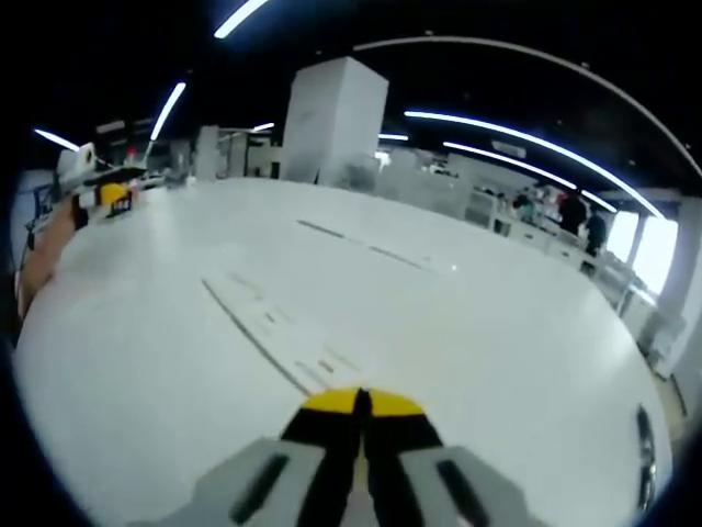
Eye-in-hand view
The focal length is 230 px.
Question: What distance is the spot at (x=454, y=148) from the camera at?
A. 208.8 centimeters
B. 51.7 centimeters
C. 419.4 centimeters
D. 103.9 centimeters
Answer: C.

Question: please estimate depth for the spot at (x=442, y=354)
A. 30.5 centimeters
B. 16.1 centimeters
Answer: B.

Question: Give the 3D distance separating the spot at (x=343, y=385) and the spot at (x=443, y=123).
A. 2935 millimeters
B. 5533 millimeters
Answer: B.

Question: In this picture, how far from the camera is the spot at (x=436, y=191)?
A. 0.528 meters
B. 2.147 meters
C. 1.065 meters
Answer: C.

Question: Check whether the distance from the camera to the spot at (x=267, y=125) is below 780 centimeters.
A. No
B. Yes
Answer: B.

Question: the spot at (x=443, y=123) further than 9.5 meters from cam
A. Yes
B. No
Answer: B.

